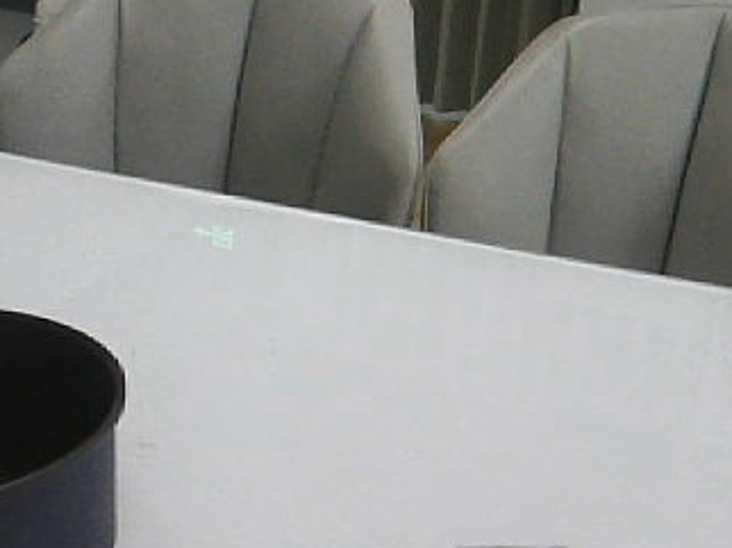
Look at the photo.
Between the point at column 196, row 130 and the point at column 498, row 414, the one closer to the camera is the point at column 498, row 414.
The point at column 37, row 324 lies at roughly 53.4 cm from the camera.
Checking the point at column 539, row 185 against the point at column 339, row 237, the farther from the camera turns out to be the point at column 539, row 185.
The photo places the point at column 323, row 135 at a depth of 117.8 cm.
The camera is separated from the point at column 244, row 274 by 82.6 cm.
